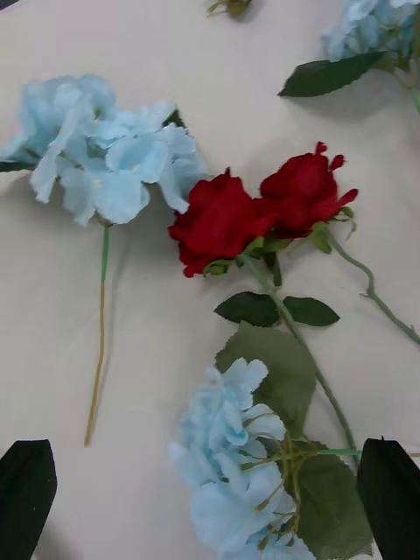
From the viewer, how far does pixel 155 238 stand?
1.044 ft

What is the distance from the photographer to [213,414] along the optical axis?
238 mm

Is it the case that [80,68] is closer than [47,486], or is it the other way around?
[47,486]

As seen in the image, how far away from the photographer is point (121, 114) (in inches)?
10.16

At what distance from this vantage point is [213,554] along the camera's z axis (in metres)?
0.280

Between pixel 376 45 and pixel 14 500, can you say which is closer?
pixel 14 500

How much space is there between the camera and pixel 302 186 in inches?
10.86

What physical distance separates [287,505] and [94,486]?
15.3 centimetres

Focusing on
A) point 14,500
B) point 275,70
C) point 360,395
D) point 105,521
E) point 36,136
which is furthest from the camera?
point 275,70

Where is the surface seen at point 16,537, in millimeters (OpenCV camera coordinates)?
(-46, 61, 81)

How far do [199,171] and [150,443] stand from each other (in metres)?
0.226

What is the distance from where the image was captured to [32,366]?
11.29 inches

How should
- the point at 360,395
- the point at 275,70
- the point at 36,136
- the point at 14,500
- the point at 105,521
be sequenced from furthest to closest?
1. the point at 275,70
2. the point at 360,395
3. the point at 105,521
4. the point at 36,136
5. the point at 14,500

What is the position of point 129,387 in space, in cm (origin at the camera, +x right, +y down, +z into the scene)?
(-6.7, 9.2, 29.4)

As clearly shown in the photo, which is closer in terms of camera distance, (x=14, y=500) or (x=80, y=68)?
(x=14, y=500)

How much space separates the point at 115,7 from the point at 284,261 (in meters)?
0.317

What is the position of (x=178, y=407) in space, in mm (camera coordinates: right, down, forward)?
(-26, 110, 296)

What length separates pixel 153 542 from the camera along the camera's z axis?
0.906 feet

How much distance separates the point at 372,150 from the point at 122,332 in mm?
318

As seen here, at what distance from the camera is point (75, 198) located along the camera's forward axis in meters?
0.234

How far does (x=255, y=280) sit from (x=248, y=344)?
0.202 feet

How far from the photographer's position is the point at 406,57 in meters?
0.330

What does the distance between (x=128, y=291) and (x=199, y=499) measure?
0.561 ft
